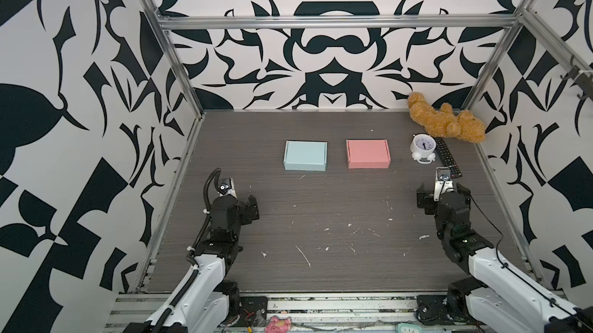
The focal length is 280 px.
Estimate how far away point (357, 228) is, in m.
0.912
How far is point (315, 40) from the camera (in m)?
1.020
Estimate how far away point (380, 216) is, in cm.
92.7
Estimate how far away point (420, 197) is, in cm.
80.9
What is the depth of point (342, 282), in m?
0.806
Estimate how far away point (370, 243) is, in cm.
87.5
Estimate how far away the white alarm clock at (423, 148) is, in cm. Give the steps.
True span ≈ 12.6 cm
Opposite edges: (423, 133), (423, 164)
Span in the image = 164 − 133 = 31 px
Distance from the camera = focal length × true span / span in the image = 280 × 12.6 / 31 = 113.8 cm
